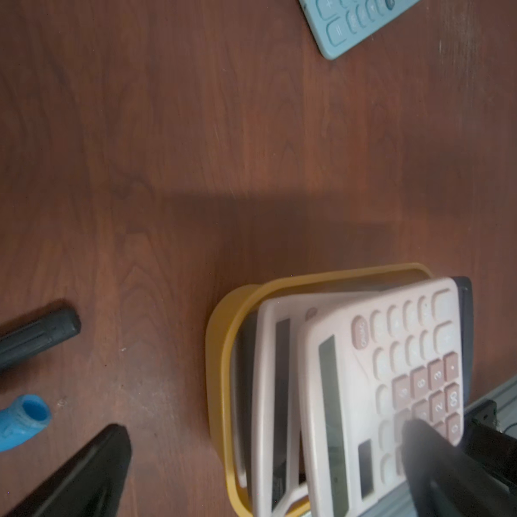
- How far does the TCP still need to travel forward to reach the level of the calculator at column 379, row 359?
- 0.059 m
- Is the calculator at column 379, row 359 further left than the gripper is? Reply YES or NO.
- NO
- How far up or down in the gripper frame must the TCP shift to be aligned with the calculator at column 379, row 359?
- down: 0.027 m
